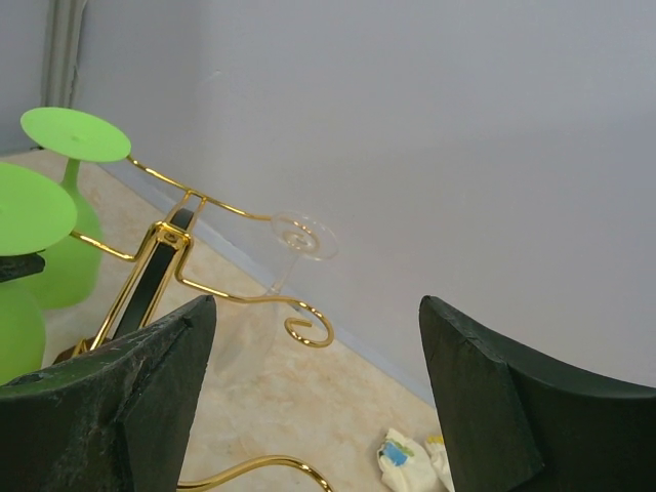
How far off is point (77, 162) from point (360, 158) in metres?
0.361

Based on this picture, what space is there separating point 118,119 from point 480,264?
655 mm

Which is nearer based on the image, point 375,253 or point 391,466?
point 391,466

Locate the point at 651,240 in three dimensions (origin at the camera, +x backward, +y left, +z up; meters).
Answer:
(-0.482, -0.393, 0.011)

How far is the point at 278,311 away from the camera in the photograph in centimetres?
65.7

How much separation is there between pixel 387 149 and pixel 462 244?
0.171m

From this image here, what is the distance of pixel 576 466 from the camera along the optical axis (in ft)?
0.204

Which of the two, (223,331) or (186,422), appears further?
(223,331)

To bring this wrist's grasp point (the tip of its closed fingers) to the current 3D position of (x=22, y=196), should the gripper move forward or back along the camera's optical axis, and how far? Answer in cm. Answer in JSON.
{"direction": "forward", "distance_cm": 7.6}

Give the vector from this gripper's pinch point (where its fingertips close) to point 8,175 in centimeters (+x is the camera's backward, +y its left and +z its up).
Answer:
(-8.2, 18.2, 6.3)

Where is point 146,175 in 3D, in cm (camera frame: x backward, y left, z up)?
(-72.9, 33.2, 13.4)

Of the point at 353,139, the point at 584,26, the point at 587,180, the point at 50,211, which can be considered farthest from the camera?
the point at 353,139

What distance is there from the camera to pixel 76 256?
358 mm

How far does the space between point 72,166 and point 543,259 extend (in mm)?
548

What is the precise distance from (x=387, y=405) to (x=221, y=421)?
26.2 centimetres

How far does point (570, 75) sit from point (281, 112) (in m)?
0.372

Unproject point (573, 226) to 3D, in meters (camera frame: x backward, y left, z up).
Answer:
(-0.508, -0.313, 0.030)

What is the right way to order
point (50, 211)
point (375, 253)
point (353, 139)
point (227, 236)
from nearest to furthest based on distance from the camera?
point (50, 211)
point (353, 139)
point (375, 253)
point (227, 236)

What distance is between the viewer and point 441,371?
0.124 metres

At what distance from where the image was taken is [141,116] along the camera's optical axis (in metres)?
0.685

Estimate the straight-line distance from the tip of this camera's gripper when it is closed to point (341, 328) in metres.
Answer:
0.560

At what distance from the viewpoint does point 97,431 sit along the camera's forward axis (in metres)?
0.072

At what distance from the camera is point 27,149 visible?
2.283ft

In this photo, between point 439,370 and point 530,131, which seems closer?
point 439,370

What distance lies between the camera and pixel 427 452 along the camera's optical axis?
55.0 cm

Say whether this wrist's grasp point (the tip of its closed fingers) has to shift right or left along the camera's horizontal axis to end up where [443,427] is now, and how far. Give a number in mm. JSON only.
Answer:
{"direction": "right", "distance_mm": 39}

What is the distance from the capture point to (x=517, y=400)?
7.7 centimetres
